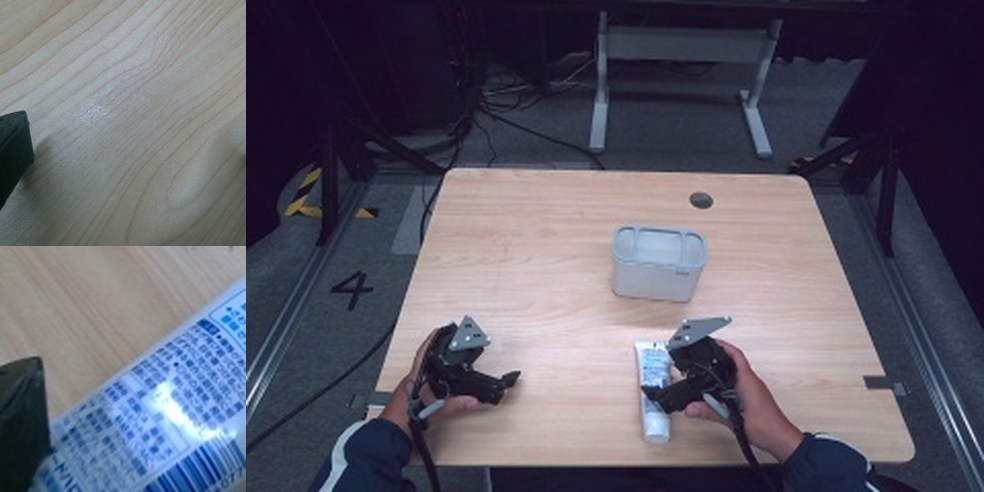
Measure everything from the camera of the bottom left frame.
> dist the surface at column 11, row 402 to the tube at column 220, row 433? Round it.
~5 cm
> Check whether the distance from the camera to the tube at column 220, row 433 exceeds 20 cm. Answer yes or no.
No
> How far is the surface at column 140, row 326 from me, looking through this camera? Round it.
~15 cm
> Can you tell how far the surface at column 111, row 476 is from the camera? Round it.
~10 cm
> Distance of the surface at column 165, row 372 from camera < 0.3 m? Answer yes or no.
Yes
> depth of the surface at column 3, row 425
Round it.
~7 cm
